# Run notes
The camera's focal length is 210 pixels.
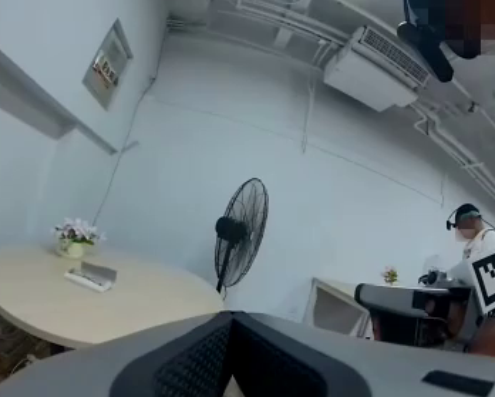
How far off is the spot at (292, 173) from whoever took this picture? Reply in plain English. The distance between the lens and the spot at (292, 173) is 2.31m.
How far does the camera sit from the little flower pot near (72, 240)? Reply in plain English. The camera sees the little flower pot near (72, 240) at a depth of 0.74m.
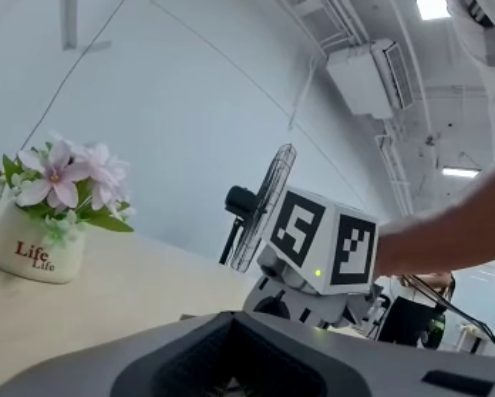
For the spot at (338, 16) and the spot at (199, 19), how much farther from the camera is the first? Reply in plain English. Along the depth axis, the spot at (338, 16) lies beyond the spot at (199, 19) by 0.45m.
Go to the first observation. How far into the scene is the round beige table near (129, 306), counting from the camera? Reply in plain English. Along the camera's viewing axis, the round beige table near (129, 306) is 0.56m out.
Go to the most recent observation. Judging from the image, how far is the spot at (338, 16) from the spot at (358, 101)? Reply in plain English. A straight line from the spot at (338, 16) to the spot at (358, 101) would be 1.03m long.
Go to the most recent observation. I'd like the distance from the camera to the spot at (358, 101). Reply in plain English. The spot at (358, 101) has a depth from the camera of 2.39m.
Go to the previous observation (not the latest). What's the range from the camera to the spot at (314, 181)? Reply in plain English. Looking through the camera, the spot at (314, 181) is about 2.37m away.
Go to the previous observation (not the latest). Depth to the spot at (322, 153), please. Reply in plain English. The range from the camera to the spot at (322, 153) is 2.41m.
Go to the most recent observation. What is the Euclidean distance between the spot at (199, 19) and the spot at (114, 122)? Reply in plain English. The spot at (114, 122) lies at a distance from the spot at (199, 19) of about 1.02m.
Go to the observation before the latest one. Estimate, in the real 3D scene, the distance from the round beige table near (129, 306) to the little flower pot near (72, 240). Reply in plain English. The little flower pot near (72, 240) lies at a distance from the round beige table near (129, 306) of about 0.45m.
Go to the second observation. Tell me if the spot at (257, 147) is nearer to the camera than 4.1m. Yes.
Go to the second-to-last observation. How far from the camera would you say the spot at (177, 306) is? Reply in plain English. The distance from the camera to the spot at (177, 306) is 0.68m.
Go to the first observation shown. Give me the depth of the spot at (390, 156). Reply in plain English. The photo places the spot at (390, 156) at a depth of 2.65m.
